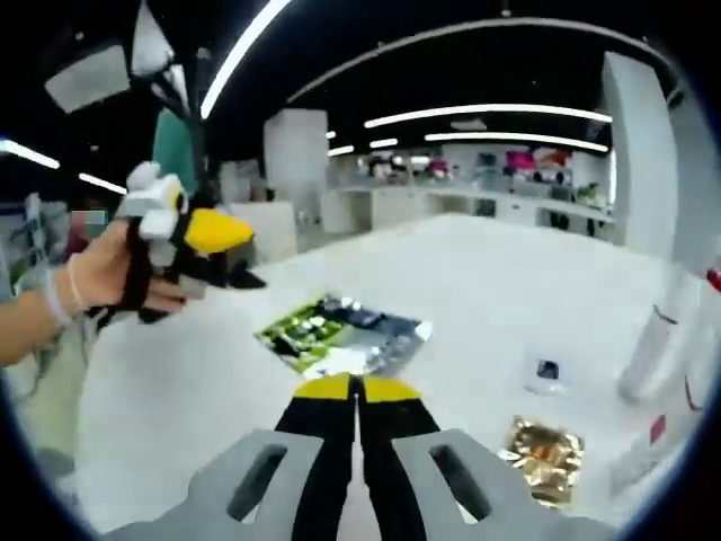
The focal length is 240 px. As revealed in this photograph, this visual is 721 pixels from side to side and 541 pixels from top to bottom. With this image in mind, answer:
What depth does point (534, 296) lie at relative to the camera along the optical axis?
265 millimetres

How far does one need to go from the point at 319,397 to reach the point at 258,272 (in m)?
0.39

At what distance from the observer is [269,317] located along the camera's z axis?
0.913ft

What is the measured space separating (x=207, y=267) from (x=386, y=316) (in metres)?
0.19

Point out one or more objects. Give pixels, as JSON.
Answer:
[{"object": "white tubes", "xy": [665, 338]}]

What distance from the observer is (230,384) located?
0.560 ft

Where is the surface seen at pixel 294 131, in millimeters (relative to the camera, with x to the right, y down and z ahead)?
(-1118, -2394, 3576)

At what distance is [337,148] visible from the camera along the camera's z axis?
4.42 m

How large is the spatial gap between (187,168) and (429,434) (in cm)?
81.7

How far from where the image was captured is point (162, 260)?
0.16 m

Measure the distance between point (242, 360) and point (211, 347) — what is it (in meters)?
0.05

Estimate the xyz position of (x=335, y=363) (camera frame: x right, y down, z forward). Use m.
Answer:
(-0.021, 0.083, 0.199)

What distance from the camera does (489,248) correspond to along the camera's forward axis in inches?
18.62

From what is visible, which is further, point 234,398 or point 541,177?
point 541,177

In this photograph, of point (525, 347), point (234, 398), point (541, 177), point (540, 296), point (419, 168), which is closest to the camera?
point (234, 398)

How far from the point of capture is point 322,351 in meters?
0.22

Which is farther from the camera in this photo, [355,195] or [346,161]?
[346,161]

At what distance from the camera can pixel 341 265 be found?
434 millimetres
